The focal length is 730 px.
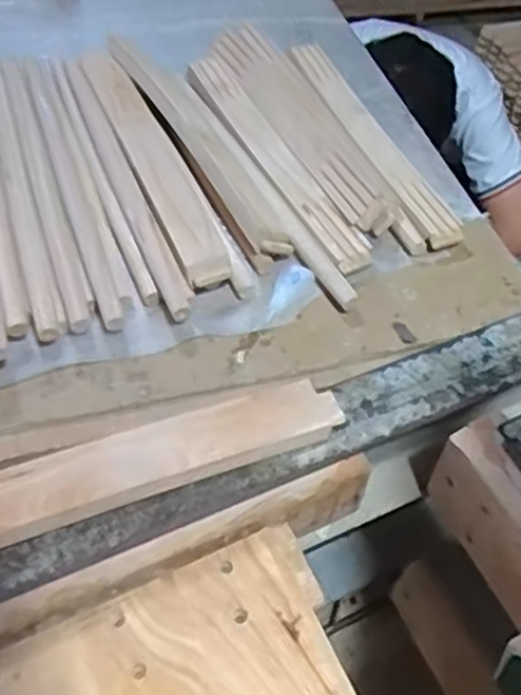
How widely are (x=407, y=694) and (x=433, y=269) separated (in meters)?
0.49

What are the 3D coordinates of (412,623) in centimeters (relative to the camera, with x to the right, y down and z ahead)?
(15.5, 27.8, 76.4)

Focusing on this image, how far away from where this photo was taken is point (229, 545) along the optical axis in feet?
1.79

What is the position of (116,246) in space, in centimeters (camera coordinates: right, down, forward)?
(-14.3, -10.0, 72.5)

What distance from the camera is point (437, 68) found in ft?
3.56

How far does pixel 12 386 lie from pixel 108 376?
8.0 cm

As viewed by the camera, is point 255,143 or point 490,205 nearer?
point 255,143

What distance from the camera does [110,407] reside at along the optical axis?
0.65 meters

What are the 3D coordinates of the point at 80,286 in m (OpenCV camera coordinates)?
(-0.167, -0.057, 0.684)

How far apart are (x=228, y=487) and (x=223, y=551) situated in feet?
0.15

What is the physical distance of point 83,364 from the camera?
2.174ft

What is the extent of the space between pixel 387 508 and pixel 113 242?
1.191ft

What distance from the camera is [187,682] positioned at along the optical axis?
1.618 ft

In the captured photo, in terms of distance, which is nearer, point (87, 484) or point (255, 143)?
point (87, 484)

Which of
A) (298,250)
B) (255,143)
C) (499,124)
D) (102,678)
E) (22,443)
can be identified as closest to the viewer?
(102,678)

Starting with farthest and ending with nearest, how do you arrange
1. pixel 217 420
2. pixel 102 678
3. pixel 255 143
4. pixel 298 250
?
pixel 255 143 > pixel 298 250 > pixel 217 420 > pixel 102 678

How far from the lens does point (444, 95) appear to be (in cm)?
110.7

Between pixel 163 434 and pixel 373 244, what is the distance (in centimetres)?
33.9

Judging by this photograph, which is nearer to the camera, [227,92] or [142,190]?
[142,190]

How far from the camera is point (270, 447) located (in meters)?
0.54

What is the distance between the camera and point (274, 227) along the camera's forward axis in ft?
2.39

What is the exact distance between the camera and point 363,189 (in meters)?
0.75

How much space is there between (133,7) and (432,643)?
92.9 centimetres
